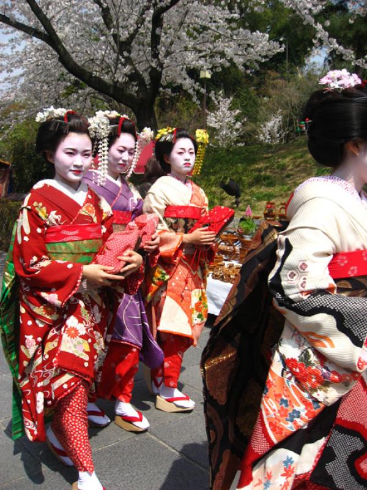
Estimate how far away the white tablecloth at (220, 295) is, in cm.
476.6
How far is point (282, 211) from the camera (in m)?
5.13
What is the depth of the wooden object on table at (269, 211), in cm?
506.6
